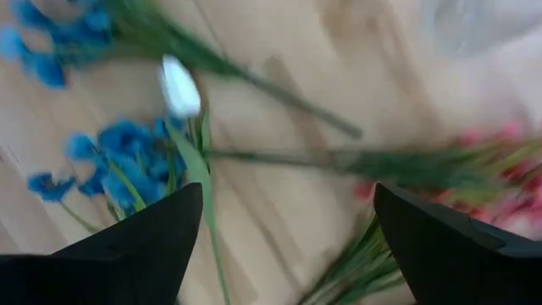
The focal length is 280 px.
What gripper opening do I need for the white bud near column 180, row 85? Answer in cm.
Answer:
Best guess: 2.6 cm.
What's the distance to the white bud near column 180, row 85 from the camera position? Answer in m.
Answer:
Its depth is about 0.223 m.
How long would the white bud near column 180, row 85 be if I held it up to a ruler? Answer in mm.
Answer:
I make the white bud near column 180, row 85 about 51 mm.
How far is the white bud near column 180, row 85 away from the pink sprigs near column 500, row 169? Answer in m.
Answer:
It's about 0.258 m.
